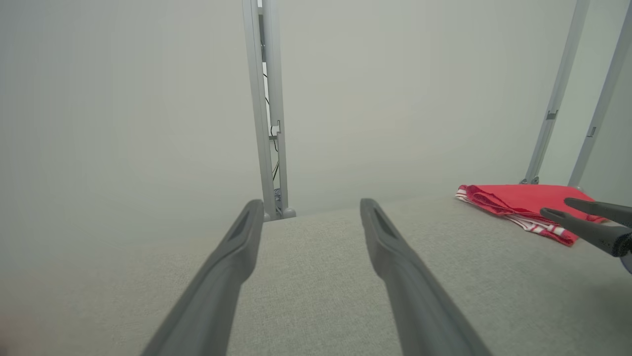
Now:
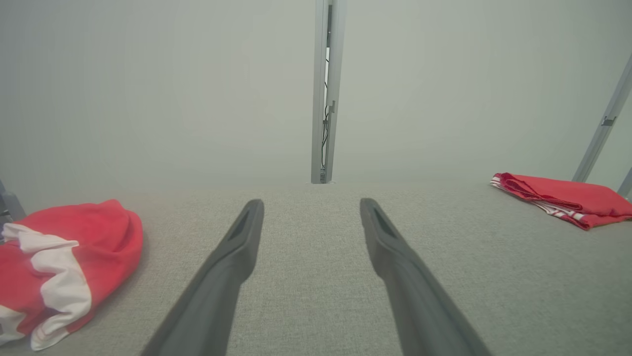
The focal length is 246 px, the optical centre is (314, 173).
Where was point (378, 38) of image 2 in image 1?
[320, 47]
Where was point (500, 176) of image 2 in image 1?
[466, 188]
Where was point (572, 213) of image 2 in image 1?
[552, 228]
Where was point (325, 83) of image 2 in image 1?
[266, 99]
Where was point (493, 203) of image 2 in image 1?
[467, 225]
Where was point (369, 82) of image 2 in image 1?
[315, 96]
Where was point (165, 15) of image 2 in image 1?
[52, 33]
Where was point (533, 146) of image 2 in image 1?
[486, 146]
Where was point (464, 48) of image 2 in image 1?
[410, 53]
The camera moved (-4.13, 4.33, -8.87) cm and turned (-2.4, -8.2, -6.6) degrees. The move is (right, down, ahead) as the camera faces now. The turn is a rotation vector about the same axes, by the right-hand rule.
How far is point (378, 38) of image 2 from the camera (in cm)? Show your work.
Same point in image 1: (320, 47)
Lens distortion: small
Corrected for the turn = (320, 47) rotated by (2.4, 8.2, 6.6) degrees = (372, 35)
Disparity in x = 372 - 378 = -6 px, too small to triangulate
Estimated depth ~ 67.8 cm
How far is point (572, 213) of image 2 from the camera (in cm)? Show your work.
Same point in image 1: (552, 228)
Lens distortion: too large to triangulate
Estimated depth ~ 39.0 cm
